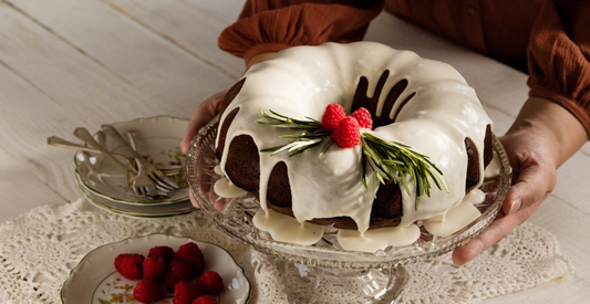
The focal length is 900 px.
Input: How much distance separates the camera from the bundt cake at (x=338, y=170) in inches?
Output: Approx. 30.0 in
Input: So how far is the bundt cake at (x=338, y=170) from the spot at (x=417, y=195) in inches?
Output: Approx. 2.8 in
Input: camera to the spot at (x=417, y=195) distance pls
[inches]
Output: Approx. 30.0 in
Input: Work out how far the spot at (x=19, y=167) is from the camera's viewpoint. [inches]
Output: Approx. 40.8 in
Input: Give me the range from the camera to the spot at (x=335, y=2). [inches]
Output: Approx. 44.6 in
Input: Let me know the depth of the spot at (x=162, y=147). [inches]
Output: Approx. 41.0 in
